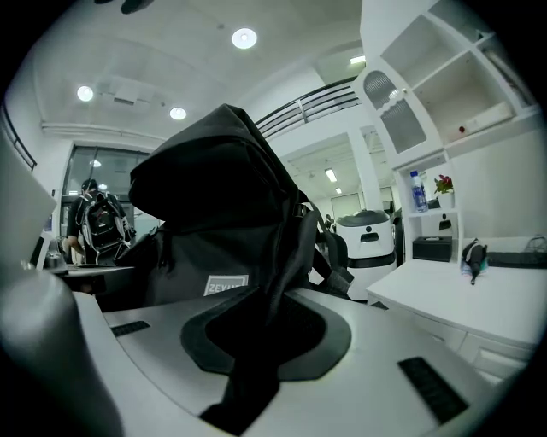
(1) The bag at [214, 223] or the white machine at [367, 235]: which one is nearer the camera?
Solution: The bag
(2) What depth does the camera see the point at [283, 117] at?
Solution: 253.1 cm
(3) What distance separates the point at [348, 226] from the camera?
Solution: 113.4 cm
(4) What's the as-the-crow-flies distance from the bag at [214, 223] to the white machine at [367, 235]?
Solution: 129.9 cm
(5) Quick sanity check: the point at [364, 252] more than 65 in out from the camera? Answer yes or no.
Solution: No
